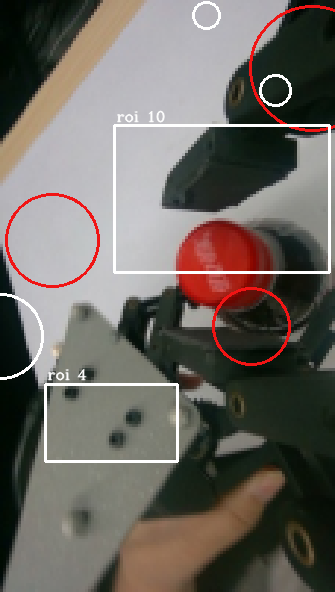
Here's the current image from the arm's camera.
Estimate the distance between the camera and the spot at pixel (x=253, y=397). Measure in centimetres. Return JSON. {"answer_cm": 7.5}
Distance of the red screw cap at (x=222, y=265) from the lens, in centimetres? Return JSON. {"answer_cm": 8.8}
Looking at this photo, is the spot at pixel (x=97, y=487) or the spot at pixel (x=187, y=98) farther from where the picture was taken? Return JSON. {"answer": "spot at pixel (x=187, y=98)"}
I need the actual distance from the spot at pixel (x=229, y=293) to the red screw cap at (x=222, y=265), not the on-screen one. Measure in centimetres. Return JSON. {"answer_cm": 0.8}
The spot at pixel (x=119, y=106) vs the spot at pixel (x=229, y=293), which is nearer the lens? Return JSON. {"answer": "spot at pixel (x=229, y=293)"}
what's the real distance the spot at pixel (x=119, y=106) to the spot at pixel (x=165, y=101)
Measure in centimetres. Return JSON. {"answer_cm": 7.1}
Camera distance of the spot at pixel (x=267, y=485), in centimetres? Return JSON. {"answer_cm": 11.5}
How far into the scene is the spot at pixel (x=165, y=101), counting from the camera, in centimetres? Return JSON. {"answer_cm": 33.8}
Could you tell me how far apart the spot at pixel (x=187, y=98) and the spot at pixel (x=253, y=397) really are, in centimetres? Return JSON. {"answer_cm": 34.3}
